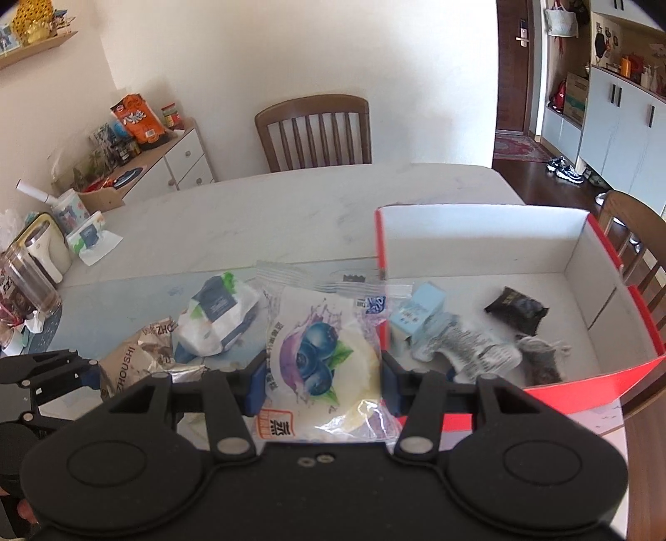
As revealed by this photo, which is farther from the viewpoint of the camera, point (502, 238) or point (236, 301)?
point (236, 301)

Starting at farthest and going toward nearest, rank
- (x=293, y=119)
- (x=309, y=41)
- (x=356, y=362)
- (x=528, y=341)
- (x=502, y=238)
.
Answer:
(x=293, y=119) > (x=309, y=41) > (x=502, y=238) > (x=528, y=341) > (x=356, y=362)

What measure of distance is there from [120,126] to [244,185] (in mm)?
884

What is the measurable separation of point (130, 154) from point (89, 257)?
26.37 inches

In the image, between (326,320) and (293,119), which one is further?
(293,119)

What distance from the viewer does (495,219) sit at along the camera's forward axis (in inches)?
12.29

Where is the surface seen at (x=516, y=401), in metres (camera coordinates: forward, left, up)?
(0.070, -0.053, -0.032)

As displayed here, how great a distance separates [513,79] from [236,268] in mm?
3089

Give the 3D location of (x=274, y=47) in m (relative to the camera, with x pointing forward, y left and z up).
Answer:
(0.910, 0.200, 0.901)

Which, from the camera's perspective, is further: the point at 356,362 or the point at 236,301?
the point at 236,301

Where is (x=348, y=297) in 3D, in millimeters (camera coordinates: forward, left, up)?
(129, -9, -5)

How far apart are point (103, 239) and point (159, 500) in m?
0.79

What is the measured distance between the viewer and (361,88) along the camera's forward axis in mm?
1033

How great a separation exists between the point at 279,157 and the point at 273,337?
1.25 meters

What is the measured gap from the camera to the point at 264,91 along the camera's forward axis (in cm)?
105.2

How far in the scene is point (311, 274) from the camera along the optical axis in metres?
0.43

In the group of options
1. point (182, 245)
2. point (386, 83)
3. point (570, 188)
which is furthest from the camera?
point (570, 188)

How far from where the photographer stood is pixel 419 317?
31.2 centimetres

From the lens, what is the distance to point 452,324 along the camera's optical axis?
31.3 cm

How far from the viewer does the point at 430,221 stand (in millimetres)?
327

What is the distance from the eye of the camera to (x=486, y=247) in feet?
1.13

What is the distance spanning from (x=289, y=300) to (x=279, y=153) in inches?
48.84

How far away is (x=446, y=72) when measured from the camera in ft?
3.06
